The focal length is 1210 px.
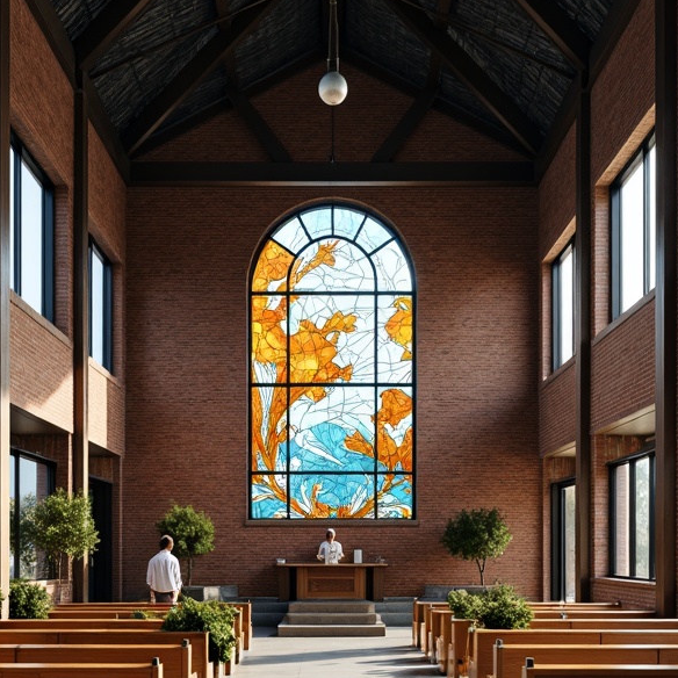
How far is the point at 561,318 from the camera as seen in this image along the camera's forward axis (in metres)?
19.0

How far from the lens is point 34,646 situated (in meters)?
7.60

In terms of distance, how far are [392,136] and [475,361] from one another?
394cm

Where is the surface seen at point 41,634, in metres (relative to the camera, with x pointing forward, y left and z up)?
(8.93, 2.23, -2.21)

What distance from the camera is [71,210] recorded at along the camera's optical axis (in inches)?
619

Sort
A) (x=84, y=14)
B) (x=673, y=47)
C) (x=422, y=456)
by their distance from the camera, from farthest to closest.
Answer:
(x=422, y=456) > (x=84, y=14) > (x=673, y=47)

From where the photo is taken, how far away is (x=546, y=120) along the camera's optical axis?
18628 millimetres

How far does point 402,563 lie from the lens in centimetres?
1982

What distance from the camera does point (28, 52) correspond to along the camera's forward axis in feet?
43.2

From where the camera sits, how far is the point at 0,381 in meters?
11.5

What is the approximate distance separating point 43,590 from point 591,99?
896 cm

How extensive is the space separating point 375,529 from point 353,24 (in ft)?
26.7

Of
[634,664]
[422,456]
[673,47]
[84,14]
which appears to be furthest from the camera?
[422,456]

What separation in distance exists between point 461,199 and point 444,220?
17.7 inches

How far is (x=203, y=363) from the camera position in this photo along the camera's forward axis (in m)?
20.2

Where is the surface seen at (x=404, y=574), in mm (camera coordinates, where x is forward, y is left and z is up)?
(19808, -1083, -3880)

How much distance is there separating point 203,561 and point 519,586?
17.1 ft

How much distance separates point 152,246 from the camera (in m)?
20.3

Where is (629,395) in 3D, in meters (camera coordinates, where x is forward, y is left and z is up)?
(13.33, -3.20, -0.62)

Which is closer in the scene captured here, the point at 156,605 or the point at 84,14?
the point at 156,605

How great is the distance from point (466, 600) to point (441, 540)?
845cm

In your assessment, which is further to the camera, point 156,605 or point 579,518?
point 579,518

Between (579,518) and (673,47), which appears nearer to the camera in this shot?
(673,47)
